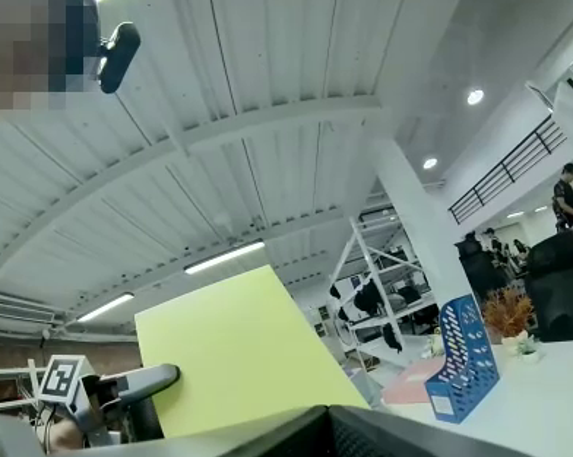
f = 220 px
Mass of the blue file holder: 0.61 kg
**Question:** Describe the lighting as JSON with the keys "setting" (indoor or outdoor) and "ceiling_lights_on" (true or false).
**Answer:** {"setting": "indoor", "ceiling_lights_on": true}

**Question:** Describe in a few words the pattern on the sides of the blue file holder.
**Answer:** Rows of cut-out holes

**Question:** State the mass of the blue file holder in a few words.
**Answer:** 0.61 kg

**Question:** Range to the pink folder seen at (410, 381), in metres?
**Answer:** 0.60 metres

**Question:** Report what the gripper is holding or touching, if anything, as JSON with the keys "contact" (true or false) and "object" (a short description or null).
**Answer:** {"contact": true, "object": "flat pale yellow-green sheet or folder"}

